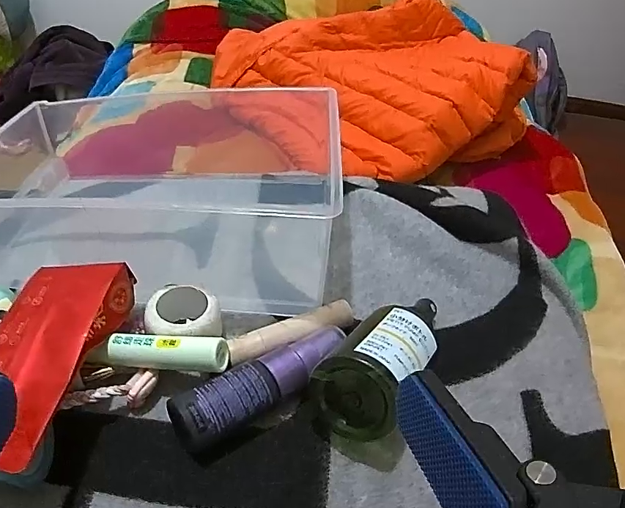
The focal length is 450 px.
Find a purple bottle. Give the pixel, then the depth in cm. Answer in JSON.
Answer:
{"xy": [258, 386], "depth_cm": 18.4}

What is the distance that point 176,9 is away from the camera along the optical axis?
0.802 m

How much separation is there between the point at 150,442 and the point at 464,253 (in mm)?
212

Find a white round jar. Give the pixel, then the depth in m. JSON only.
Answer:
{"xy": [182, 313], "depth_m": 0.216}

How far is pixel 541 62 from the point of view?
145.6 cm

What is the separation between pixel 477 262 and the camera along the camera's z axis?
0.901ft

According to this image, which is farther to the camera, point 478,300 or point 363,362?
point 478,300

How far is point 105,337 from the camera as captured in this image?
195 mm

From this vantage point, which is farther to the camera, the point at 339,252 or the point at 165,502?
the point at 339,252

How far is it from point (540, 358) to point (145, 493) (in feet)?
0.689

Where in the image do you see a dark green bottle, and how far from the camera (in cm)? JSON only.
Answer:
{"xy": [375, 368], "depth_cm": 16.6}

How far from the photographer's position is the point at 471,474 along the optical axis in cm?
7.7

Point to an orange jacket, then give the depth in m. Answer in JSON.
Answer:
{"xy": [375, 86], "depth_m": 0.541}

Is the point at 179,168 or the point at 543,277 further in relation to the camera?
the point at 179,168

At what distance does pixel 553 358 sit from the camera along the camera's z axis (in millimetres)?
225

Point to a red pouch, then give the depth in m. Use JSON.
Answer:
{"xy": [56, 350], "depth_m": 0.168}

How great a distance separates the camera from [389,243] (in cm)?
29.4

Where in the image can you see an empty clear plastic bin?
[141, 196]

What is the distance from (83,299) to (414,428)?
6.35 inches

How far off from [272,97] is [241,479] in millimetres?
258

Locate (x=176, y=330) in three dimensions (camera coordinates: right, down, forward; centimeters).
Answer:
(-6.3, 3.6, 20.3)

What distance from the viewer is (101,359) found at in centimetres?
19.6

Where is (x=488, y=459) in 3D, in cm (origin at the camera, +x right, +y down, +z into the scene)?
(3.6, 3.9, 7.7)
